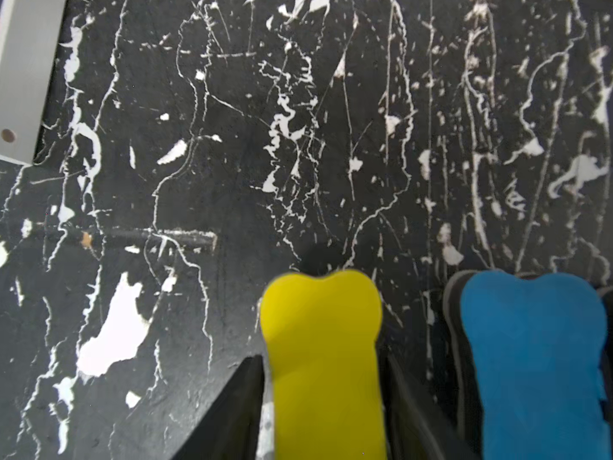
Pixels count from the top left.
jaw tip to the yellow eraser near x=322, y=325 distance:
0.017 m
